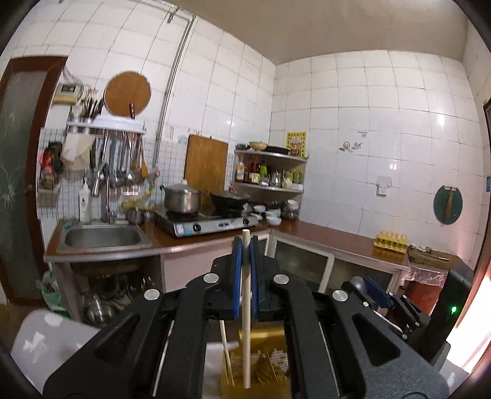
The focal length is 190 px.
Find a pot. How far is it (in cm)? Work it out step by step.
Position in the image: (181, 198)
Opposite edges: (164, 196), (200, 196)
Span in the image = 200 - 164 = 36 px
Actual span ~ 22.9 cm
Distance = focal length * actual span / span in the image = 190 * 22.9 / 36 = 120.9 cm
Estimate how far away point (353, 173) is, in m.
1.57
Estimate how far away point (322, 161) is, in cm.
178.5
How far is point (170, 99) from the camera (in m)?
1.29
